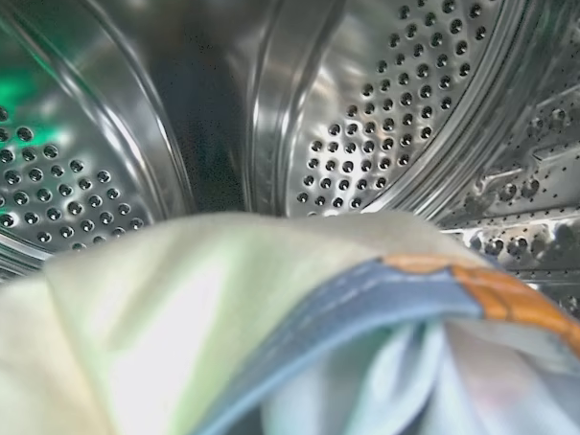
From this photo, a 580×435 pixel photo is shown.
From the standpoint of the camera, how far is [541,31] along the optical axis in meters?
0.301

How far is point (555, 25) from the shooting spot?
29.4 centimetres

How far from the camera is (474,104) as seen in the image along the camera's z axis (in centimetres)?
33.6

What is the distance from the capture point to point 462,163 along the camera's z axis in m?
0.351

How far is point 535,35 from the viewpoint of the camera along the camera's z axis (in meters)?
0.304

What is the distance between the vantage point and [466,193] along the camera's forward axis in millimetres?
347
